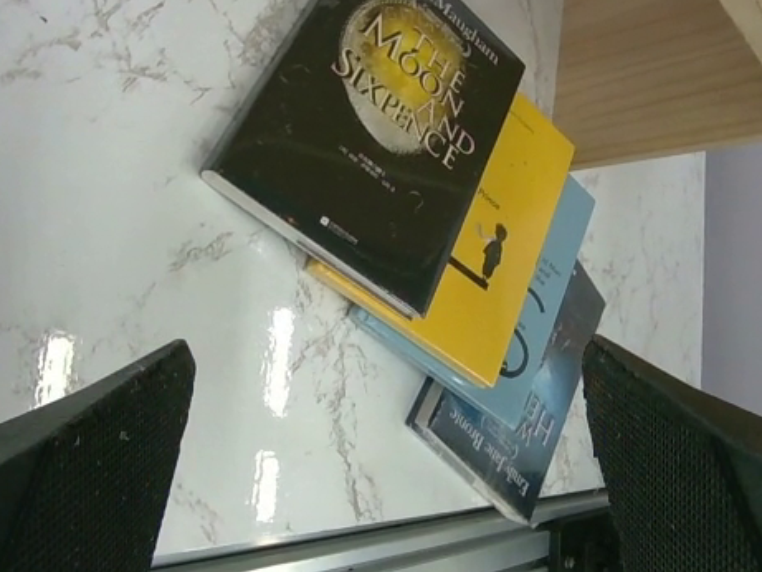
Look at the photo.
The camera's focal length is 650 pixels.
The horizontal direction the black book @ column 357, row 147 must move in the image to reach the dark blue book @ column 501, row 458 is right.
The black book @ column 357, row 147 is the target; the vertical direction the dark blue book @ column 501, row 458 needs to travel in the image is up.
